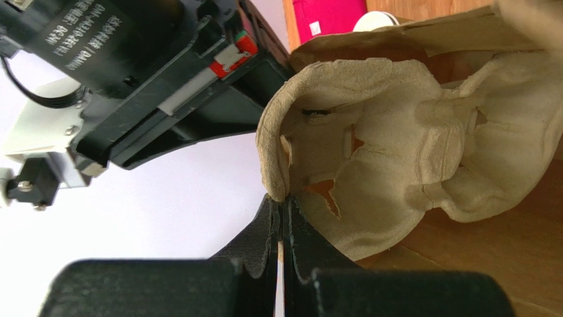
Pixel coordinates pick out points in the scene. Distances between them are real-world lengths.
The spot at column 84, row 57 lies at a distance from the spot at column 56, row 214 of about 25 inches.
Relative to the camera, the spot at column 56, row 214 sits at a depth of 24 inches.
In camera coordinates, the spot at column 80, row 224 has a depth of 25 inches.
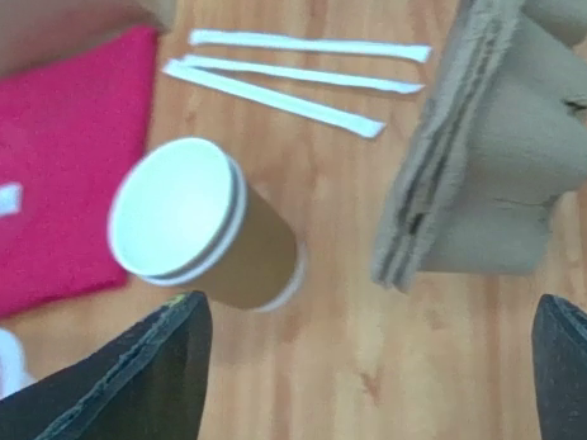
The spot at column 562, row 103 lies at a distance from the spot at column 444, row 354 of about 9 inches.
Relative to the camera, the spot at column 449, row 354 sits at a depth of 18 inches.
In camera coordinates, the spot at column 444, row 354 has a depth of 19 inches.
